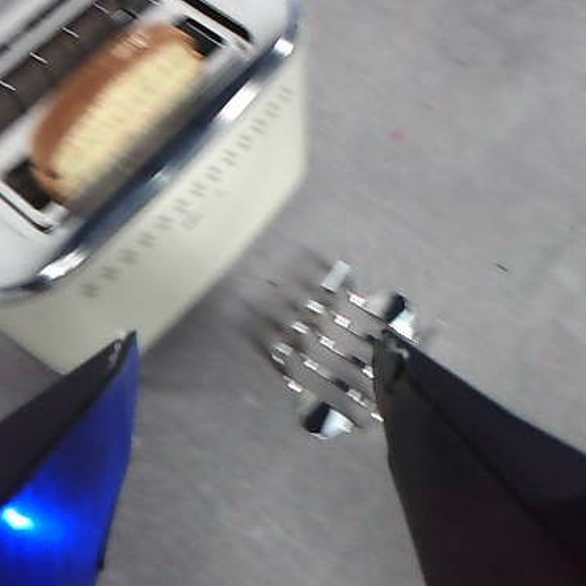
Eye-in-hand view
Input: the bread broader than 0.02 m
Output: yes
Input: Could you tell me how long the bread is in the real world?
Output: 0.11 m
